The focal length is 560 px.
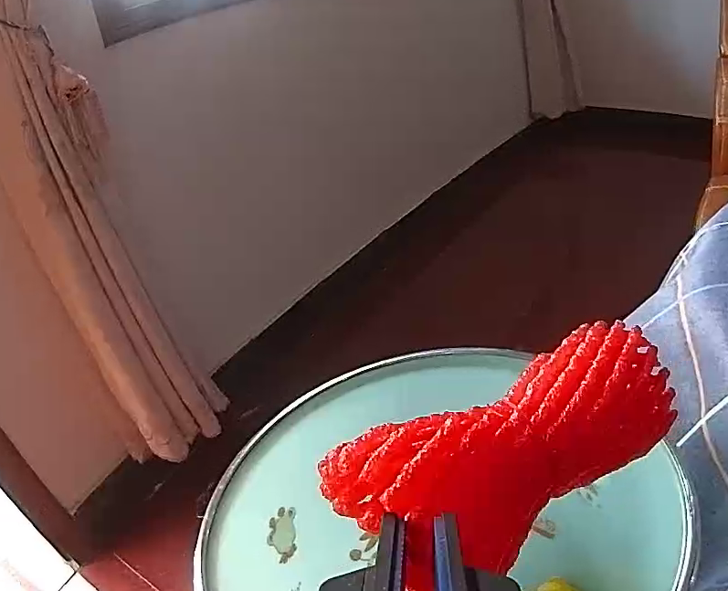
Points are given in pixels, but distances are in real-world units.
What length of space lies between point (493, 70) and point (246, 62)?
4.127ft

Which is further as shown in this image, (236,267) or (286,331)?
(286,331)

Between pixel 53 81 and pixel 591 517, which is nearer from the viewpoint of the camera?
pixel 591 517

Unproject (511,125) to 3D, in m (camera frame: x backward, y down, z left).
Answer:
(-2.294, -0.745, -0.609)

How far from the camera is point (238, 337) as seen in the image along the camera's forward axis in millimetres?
1320

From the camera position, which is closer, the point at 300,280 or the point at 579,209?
the point at 300,280

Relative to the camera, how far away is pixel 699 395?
0.261 m

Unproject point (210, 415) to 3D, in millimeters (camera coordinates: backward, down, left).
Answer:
(-1042, 222, 298)

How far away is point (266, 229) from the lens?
1.339 meters

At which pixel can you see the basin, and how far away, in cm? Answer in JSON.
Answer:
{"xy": [269, 484], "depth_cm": 29.1}

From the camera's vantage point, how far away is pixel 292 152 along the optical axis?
1367 millimetres

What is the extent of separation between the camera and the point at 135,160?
3.372 ft

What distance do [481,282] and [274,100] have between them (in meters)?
0.757

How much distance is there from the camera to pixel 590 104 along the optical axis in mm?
2491

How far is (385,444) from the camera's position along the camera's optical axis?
0.437 feet

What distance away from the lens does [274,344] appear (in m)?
1.398

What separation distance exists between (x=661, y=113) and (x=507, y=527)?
2.759m

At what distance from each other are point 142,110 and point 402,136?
2.949 ft
